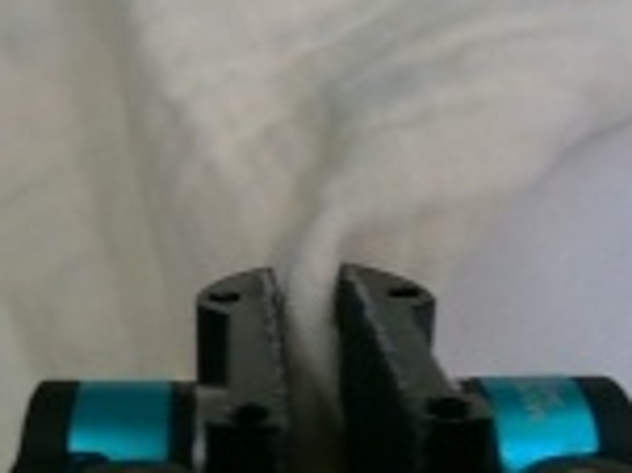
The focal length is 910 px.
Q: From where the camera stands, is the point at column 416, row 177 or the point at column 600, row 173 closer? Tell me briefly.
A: The point at column 416, row 177 is closer.
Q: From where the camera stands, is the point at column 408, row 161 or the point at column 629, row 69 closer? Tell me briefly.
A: The point at column 408, row 161 is closer.
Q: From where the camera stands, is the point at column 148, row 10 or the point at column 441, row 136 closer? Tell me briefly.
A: The point at column 441, row 136 is closer.
